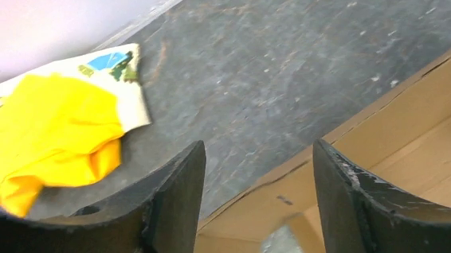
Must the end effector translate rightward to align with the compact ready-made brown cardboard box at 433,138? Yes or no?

Yes

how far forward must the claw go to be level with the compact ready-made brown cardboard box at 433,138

I'd say 132 mm.

